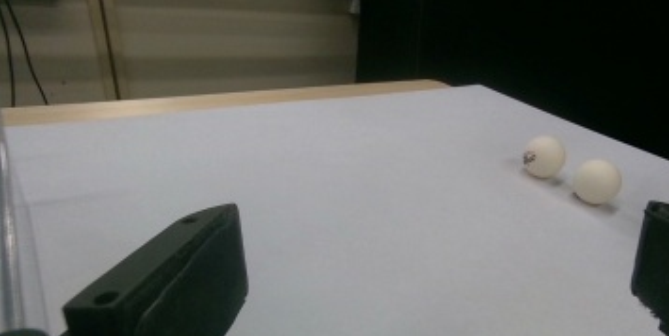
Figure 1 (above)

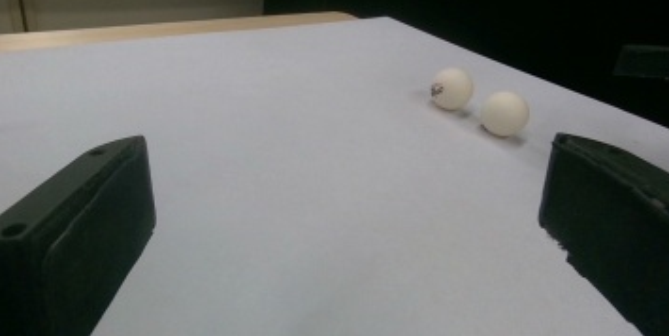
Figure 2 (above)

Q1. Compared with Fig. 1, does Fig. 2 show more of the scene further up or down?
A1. down

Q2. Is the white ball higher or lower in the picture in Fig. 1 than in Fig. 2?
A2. lower

